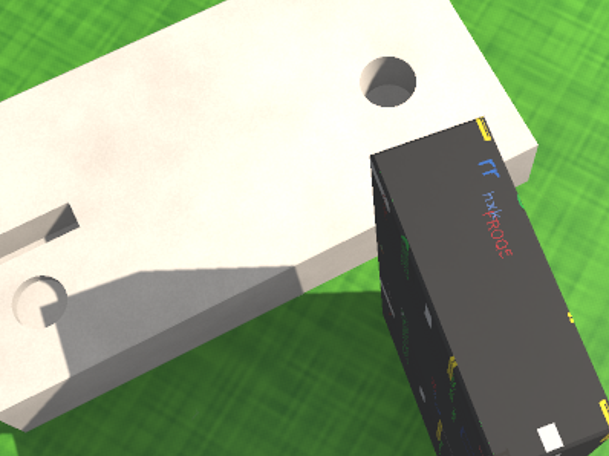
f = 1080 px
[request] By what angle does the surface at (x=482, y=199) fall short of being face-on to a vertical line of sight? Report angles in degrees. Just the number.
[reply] 0
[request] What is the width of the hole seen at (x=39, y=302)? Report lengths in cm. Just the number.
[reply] 1.7
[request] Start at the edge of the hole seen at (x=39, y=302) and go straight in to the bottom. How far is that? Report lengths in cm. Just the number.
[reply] 0.5
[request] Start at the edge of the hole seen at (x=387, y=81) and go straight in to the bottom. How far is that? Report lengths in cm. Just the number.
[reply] 2.1
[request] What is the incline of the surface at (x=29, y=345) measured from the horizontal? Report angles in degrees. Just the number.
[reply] 0
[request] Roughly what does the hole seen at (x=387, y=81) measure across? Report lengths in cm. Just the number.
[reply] 1.9
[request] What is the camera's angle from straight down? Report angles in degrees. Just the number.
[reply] 20
